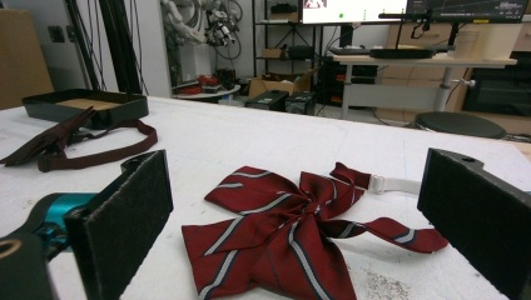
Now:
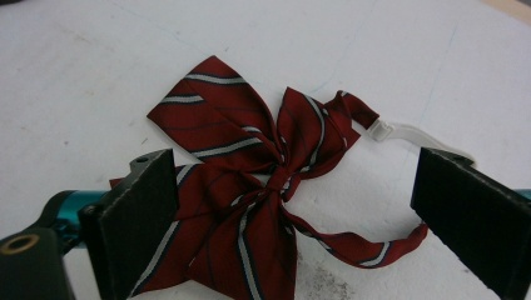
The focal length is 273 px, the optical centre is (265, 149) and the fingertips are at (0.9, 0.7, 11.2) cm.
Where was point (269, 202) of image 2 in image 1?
[308, 219]
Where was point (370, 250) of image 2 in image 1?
[400, 227]
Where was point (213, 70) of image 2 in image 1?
[248, 171]
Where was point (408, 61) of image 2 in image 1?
[380, 156]
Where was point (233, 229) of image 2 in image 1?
[284, 241]
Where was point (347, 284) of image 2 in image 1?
[400, 282]
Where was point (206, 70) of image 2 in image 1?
[242, 171]
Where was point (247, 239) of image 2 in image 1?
[299, 242]
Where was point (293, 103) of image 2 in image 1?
[308, 177]
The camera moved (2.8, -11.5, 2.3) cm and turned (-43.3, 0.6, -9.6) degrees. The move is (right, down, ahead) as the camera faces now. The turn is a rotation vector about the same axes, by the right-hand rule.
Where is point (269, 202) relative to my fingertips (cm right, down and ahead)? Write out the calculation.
Same point in image 1: (308, 219)
Lens distortion: small
With the camera's turn undone = (308, 219) rotated by (43.3, -0.6, 9.6) degrees = (315, 7)
Disparity in y = 7 − 202 = -195 px
Pixels from centre = 7 − 149 = -142 px
Depth = (focal length × move down − pixels from centre × move ahead) / disparity = (273 × (-11.5) − (-142) × 2.3) / (-195) = (-3139.5 − (-326.6)) / (-195) = -2812.9 / (-195) = 14.4 cm
Right of the camera = (x − centre x) × depth / focal length = (269 − 265) × 14.4 / 273 = 0.2 cm
Down from the camera = (y − centre y) × depth / focal length = (202 − 149) × 14.4 / 273 = 2.8 cm
From the fingertips = (right, down, depth) − fingertips = (0.2, 2.8, 14.4) − (0.9, 0.7, 11.2) = (-0.7, 2.1, 3.2) cm
If I closed now, would that point be between the fingertips? no
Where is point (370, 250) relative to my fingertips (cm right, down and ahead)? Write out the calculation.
Same point in image 1: (400, 227)
Lens distortion: small
With the camera's turn undone = (400, 227) rotated by (43.3, -0.6, 9.6) degrees = (406, 33)
Disparity in y = 33 − 250 = -217 px
Pixels from centre = 33 − 149 = -116 px
Depth = (focal length × move down − pixels from centre × move ahead) / disparity = (273 × (-11.5) − (-116) × 2.3) / (-217) = (-3139.5 − (-266.8)) / (-217) = -2872.7 / (-217) = 13.2 cm
Right of the camera = (x − centre x) × depth / focal length = (370 − 265) × 13.2 / 273 = 5.1 cm
Down from the camera = (y − centre y) × depth / focal length = (250 − 149) × 13.2 / 273 = 4.9 cm
From the fingertips = (right, down, depth) − fingertips = (5.1, 4.9, 13.2) − (0.9, 0.7, 11.2) = (4.2, 4.2, 2.0) cm
If I closed now, would that point be between the fingertips? no
